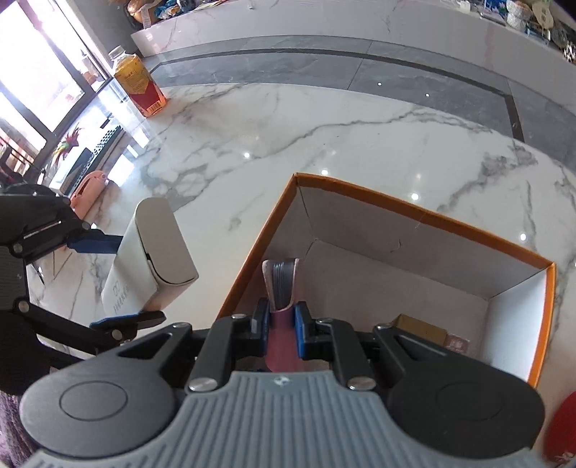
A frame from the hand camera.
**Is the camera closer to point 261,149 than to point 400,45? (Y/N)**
Y

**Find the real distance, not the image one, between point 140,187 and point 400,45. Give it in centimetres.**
149.2

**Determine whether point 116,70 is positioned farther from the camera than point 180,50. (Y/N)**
N

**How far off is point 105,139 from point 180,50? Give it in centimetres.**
196.4

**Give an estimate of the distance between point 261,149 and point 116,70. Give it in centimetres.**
37.7

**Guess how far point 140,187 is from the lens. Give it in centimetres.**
39.7

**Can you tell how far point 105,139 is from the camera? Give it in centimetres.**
46.0

